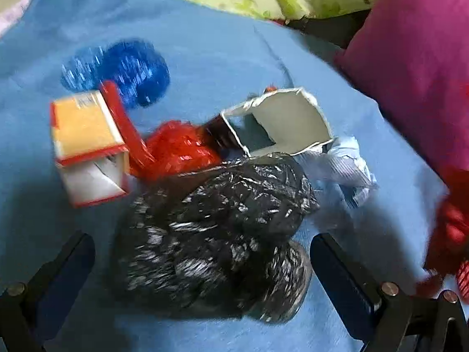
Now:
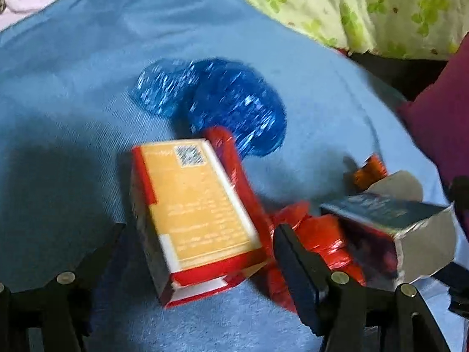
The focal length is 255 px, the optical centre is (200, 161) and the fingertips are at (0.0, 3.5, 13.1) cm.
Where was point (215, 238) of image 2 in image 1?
[91, 141]
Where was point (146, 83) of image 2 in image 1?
[70, 69]
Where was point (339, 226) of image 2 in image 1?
[206, 132]
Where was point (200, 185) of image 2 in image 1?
[89, 115]
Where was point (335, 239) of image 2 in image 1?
[197, 140]
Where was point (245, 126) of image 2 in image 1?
[129, 79]
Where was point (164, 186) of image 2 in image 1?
[65, 119]
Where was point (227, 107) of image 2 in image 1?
[116, 69]
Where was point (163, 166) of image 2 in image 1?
[66, 108]
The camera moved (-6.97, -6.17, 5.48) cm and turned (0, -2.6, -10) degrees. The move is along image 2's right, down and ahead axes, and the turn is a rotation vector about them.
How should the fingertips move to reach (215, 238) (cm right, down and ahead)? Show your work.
Same point in image 1: (91, 141)
Lens distortion: small
Without the rotation = (91, 141) rotated by (0, 2.6, 10) degrees = (109, 124)
Shift in y = 124 - 238 = -114 px
Pixels from centre = 124 - 161 = -37 px
Depth = (focal length * move down - pixels from centre * move ahead) / shift = (255 * (-6.17) - (-37) * 5.48) / (-114) = (-1573.35 - (-202.76)) / (-114) = -1370.59 / (-114) = 12.0 cm
Right of the camera = (x - centre x) * depth / focal length = (215 - 200) * 12.0 / 255 = 0.7 cm
Down from the camera = (y - centre y) * depth / focal length = (238 - 161) * 12.0 / 255 = 3.6 cm
Offset = (right, down, depth) - fingertips = (0.7, 3.6, 12.0) - (0.0, 3.5, 13.1) = (0.7, 0.1, -1.1) cm
Between the fingers? yes
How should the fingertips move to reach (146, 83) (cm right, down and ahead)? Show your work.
Same point in image 1: (70, 69)
Lens distortion: too large to triangulate
Depth: about 19.2 cm
Right of the camera: about -4.3 cm
Down from the camera: about -6.2 cm
Offset = (right, down, depth) - fingertips = (-4.3, -6.2, 19.2) - (0.0, 3.5, 13.1) = (-4.3, -9.7, 6.1) cm
Between the fingers? no
